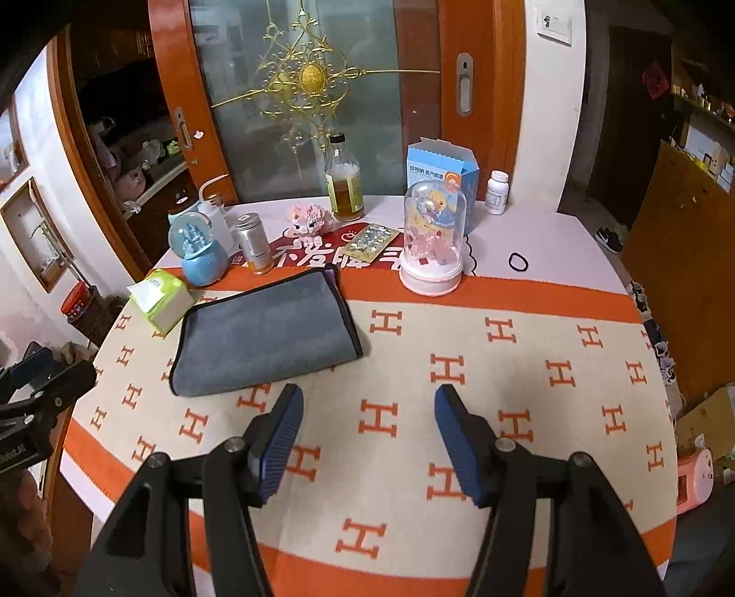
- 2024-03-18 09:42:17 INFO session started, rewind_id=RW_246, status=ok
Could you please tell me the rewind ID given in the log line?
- The rewind ID in the log line is RW_246.
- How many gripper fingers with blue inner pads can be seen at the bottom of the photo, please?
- Two
- is the blue box @ (441, 170) further away than 90cm from cam
Answer in JSON.
- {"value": false}
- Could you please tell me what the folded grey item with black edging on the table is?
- A folded cloth or mat
- What's the distance to pixel (442, 500) from the camera position in cm? Answer in JSON.
- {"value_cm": 25.3}
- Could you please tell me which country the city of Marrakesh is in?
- Morocco
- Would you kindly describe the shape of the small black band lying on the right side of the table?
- It is a rounded loop, roughly oval in shape.
